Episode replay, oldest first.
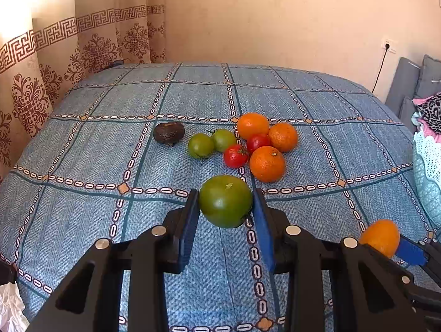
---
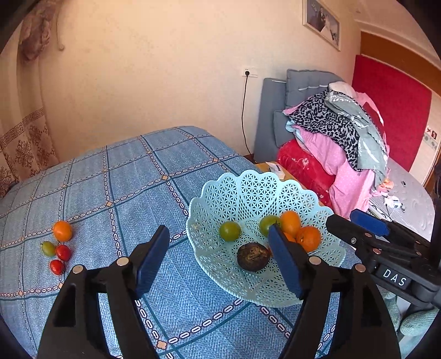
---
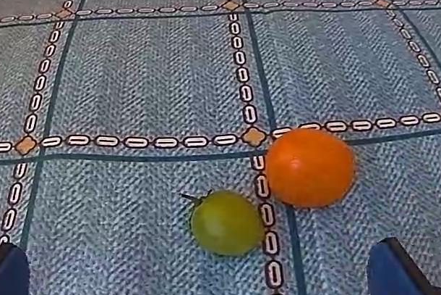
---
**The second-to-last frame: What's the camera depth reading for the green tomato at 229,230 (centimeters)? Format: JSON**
{"answer_cm": 22}

